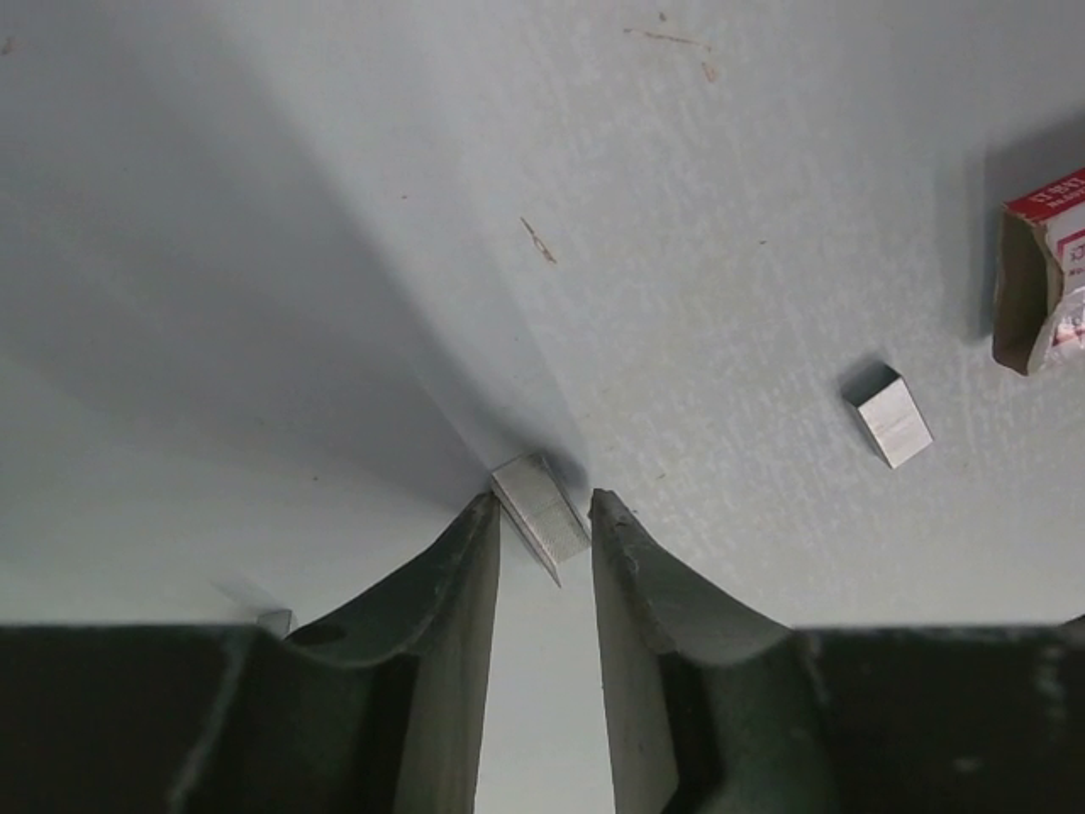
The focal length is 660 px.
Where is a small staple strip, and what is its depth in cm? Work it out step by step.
Location: (545, 521)
Edges: (520, 531), (568, 499)
Size in pixels = √((568 − 520)² + (531 − 499)²) = 58 px
True size ≈ 1.2 cm
Distance from the camera = focal length × true size / size in pixels = 660 × 1.2 / 58 = 13.7 cm
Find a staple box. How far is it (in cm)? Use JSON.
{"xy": [1038, 272], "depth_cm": 13.3}
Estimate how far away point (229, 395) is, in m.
0.115
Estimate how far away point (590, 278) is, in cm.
12.0
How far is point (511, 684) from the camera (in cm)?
17.5
